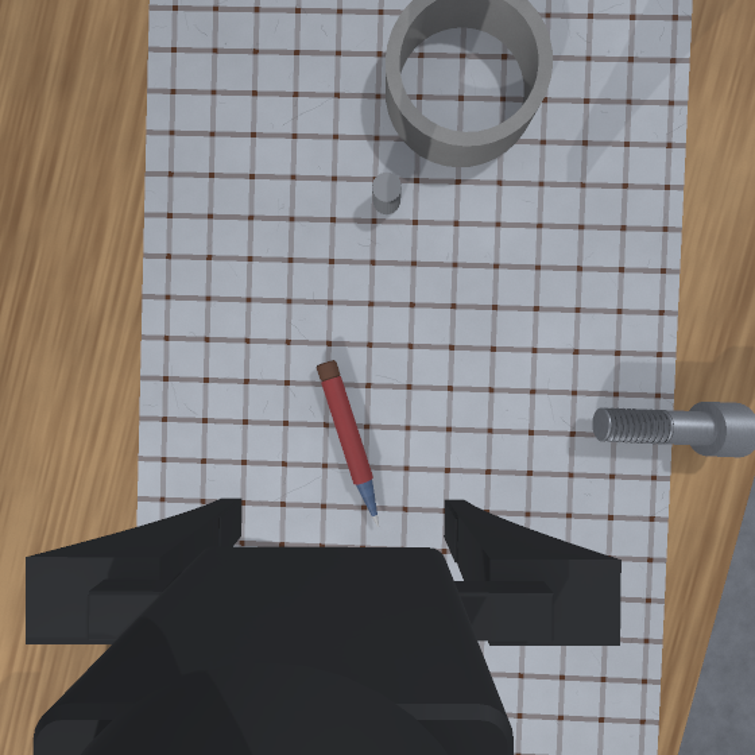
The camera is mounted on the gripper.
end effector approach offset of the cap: 9 cm.
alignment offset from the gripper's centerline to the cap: Right: 2 cm and up: 15 cm.
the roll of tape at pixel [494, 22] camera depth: 24 cm.
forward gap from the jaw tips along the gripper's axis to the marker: 10 cm.
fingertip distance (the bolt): 21 cm.
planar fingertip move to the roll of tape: Right: 8 cm and up: 25 cm.
